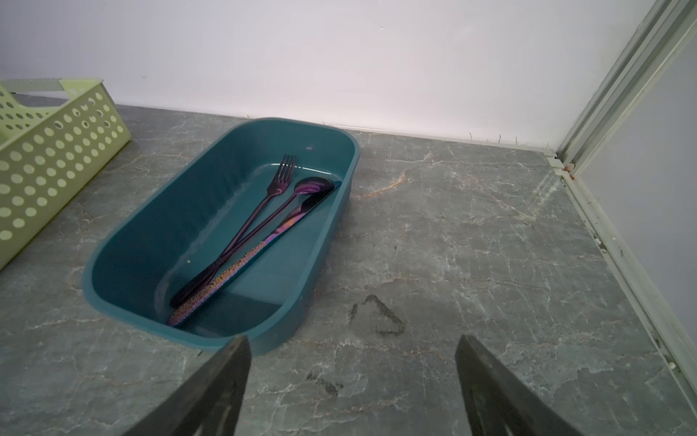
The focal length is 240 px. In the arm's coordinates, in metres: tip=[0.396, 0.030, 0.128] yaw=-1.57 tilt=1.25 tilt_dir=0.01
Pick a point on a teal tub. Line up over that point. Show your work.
Teal tub: at (339, 139)
Spot straight below the gripper: (351, 406)
Error right in the picture ≈ -0.013 m
Error up in the picture ≈ 0.238 m
Picture right, in the arm's axes = (cos(yaw), sin(yaw)) = (cos(-1.57), sin(-1.57)) = (0.001, -1.000)
Picture up, in the arm's axes = (-sin(yaw), cos(yaw)) = (1.000, 0.001)
Move = error right * picture right + error up * picture up = -0.013 * (0.001, -1.000) + 0.238 * (1.000, 0.001) = (0.238, 0.013) m
New position = tip + move = (0.396, 0.030) + (0.238, 0.013) = (0.634, 0.043) m
Length of the move = sqrt(0.238^2 + 0.013^2) = 0.238 m
Lined up already (within 0.02 m)? 0.238 >= 0.02, so no
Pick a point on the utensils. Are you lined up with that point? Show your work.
Utensils: at (264, 222)
Spot straight below the gripper: (351, 406)
Error right in the picture ≈ -0.096 m
Error up in the picture ≈ 0.152 m
Picture right, in the arm's axes = (cos(yaw), sin(yaw)) = (cos(-1.57), sin(-1.57)) = (0.001, -1.000)
Picture up, in the arm's axes = (-sin(yaw), cos(yaw)) = (1.000, 0.001)
Move = error right * picture right + error up * picture up = -0.096 * (0.001, -1.000) + 0.152 * (1.000, 0.001) = (0.152, 0.096) m
New position = tip + move = (0.396, 0.030) + (0.152, 0.096) = (0.548, 0.126) m
Length of the move = sqrt(0.152^2 + 0.096^2) = 0.180 m
Lined up (within 0.02 m)? 0.180 >= 0.02, so no
